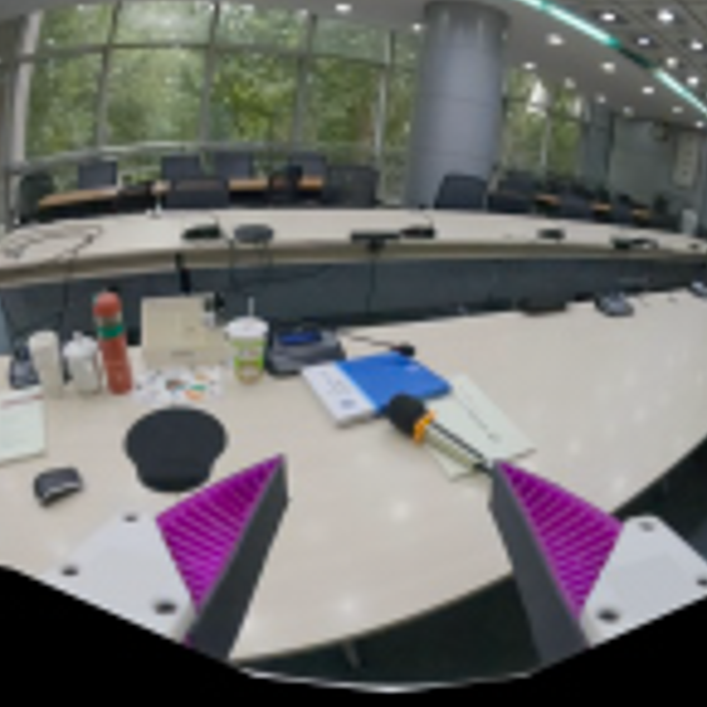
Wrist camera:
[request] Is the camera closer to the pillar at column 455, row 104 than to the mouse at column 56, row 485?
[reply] No.
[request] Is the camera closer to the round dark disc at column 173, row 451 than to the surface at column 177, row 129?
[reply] Yes.
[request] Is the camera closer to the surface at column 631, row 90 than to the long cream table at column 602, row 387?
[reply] No.
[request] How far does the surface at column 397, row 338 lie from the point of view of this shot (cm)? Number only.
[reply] 124.2
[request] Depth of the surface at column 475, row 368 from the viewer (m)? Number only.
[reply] 1.125
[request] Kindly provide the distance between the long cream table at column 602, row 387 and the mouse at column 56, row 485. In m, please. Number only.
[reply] 1.310
